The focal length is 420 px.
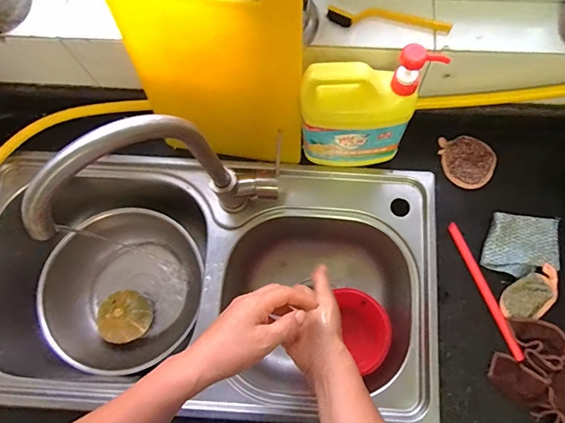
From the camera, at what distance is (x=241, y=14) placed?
480 mm

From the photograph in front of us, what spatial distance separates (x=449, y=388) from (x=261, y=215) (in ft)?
1.24

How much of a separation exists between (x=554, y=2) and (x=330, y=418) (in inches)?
23.58

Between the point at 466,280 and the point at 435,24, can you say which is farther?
the point at 466,280

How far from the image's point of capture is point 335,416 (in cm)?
43.7

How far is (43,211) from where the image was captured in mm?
401

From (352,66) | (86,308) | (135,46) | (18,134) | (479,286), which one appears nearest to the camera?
(352,66)

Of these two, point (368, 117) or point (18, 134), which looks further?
point (18, 134)

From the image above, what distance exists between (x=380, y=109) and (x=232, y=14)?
20.6 centimetres

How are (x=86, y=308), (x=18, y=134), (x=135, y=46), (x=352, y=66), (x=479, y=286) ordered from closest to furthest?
(x=352, y=66) < (x=135, y=46) < (x=479, y=286) < (x=18, y=134) < (x=86, y=308)

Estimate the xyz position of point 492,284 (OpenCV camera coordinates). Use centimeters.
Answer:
(31.3, 10.9, 60.2)

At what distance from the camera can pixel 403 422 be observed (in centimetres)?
57.9

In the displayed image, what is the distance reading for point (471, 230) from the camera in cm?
63.6

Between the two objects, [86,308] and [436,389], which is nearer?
[436,389]

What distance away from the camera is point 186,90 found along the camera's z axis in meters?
0.61

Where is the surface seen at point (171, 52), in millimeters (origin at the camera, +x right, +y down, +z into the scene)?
(-140, -202, 540)

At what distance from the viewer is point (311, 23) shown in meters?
0.55

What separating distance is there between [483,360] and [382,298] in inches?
8.20

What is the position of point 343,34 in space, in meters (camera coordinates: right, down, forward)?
(0.083, -0.238, 0.554)

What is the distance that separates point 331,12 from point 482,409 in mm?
577

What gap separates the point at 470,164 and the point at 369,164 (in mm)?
163

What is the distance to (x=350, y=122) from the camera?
53.8 centimetres

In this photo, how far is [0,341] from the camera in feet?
2.28
